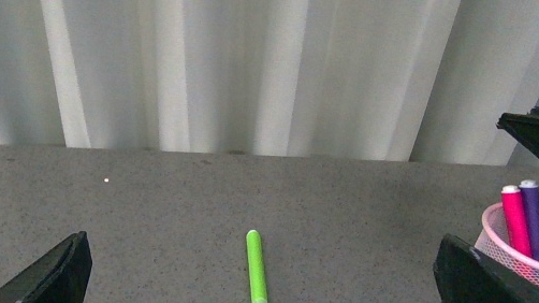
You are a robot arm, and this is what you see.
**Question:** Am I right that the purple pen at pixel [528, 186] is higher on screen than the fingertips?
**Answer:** Yes.

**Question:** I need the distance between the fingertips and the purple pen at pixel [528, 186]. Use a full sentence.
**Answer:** The gap between the jaw tips and the purple pen at pixel [528, 186] is about 36.2 centimeters.

